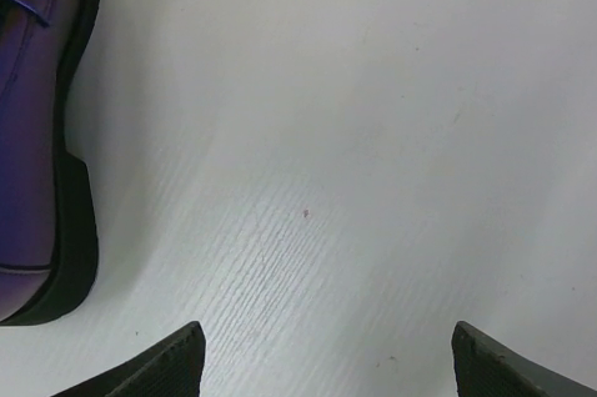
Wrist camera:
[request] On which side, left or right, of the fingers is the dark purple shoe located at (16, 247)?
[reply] Left
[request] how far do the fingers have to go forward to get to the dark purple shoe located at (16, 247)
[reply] ~65 mm
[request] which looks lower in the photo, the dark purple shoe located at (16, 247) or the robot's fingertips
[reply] The robot's fingertips
